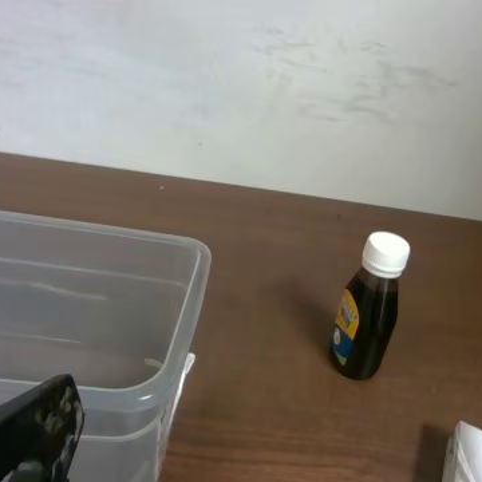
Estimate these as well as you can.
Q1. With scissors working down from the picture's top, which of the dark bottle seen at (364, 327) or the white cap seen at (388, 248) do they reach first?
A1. the white cap

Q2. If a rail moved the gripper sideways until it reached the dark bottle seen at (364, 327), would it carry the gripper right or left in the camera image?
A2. right

